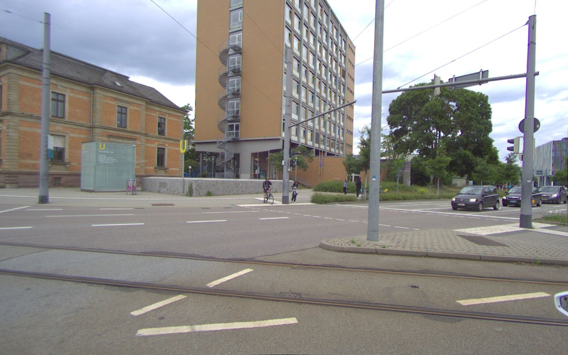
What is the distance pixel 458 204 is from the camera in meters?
17.6

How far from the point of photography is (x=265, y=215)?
12.5 metres

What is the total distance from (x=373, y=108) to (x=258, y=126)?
135 ft

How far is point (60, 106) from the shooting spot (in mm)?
34281

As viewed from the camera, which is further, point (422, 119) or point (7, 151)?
point (422, 119)

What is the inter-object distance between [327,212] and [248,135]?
3531 centimetres

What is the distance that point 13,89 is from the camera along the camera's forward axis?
26352 millimetres

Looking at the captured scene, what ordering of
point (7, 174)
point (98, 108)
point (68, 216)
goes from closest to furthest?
1. point (68, 216)
2. point (7, 174)
3. point (98, 108)

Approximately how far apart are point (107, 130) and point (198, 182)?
17.1 metres

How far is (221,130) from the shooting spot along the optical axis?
5027 cm

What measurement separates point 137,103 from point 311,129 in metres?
31.9

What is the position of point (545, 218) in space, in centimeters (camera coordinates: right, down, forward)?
(1086, 156, 1219)

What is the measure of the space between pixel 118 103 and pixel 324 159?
2910 centimetres

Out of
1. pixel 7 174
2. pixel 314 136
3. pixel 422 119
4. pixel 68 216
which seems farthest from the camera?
pixel 314 136

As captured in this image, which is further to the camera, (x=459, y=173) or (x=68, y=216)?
(x=459, y=173)

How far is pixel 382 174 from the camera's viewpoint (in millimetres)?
56985

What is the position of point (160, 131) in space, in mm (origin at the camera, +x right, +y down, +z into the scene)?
(-17467, -6459, 40584)

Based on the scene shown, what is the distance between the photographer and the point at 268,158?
42.7 m

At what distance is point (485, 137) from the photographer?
47.9m

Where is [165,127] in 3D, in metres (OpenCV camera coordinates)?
(-17.03, -7.01, 40.98)

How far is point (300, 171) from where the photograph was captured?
47.9m

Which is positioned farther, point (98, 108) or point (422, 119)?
point (422, 119)

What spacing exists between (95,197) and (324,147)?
50.5m
